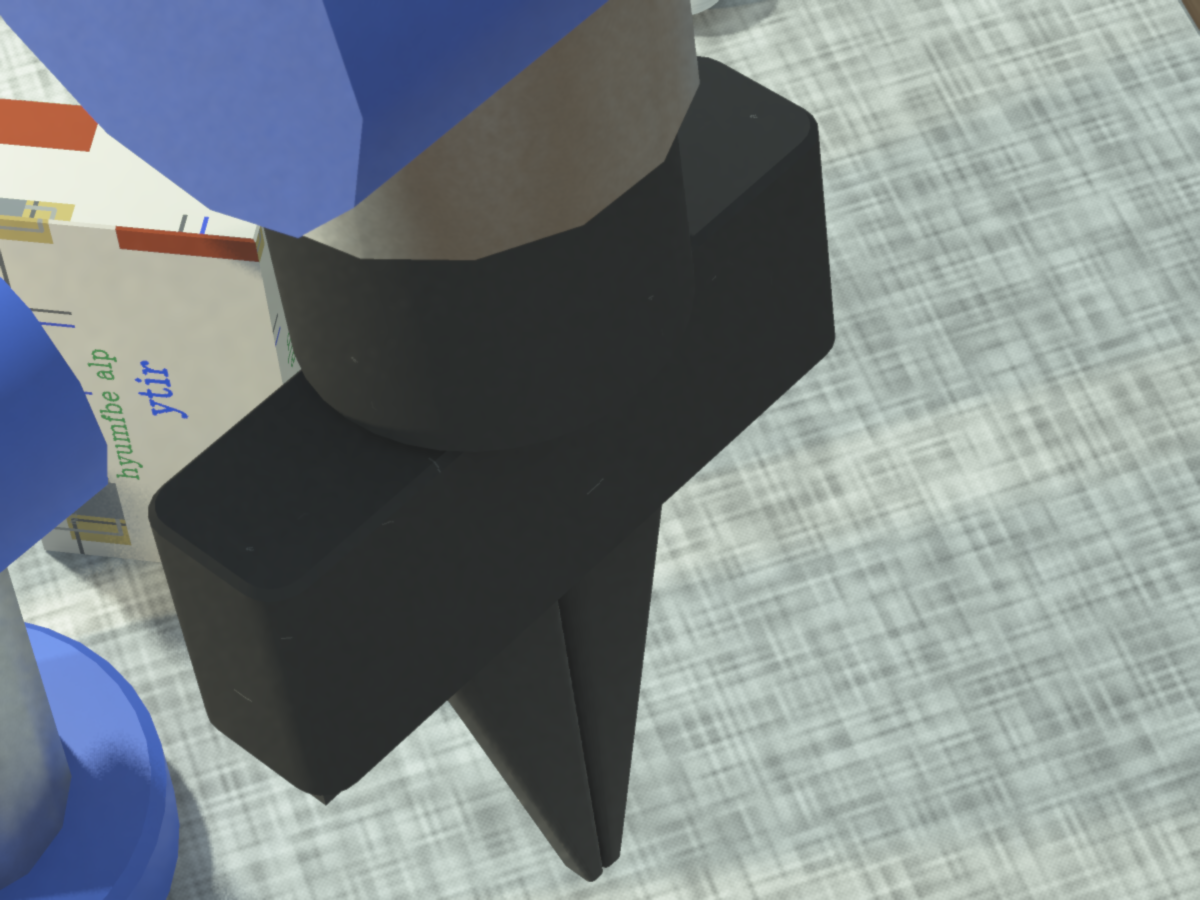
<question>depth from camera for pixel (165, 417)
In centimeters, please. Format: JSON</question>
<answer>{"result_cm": 113.5}</answer>
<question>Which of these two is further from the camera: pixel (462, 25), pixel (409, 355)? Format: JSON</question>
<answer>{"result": "pixel (409, 355)"}</answer>
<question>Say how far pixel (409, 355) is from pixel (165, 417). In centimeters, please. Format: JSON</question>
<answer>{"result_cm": 54.8}</answer>
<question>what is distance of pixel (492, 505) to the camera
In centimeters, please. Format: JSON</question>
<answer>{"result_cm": 63.1}</answer>
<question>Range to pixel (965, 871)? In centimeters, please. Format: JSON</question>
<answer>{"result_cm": 112.2}</answer>
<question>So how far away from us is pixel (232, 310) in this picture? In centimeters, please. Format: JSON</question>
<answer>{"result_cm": 108.7}</answer>
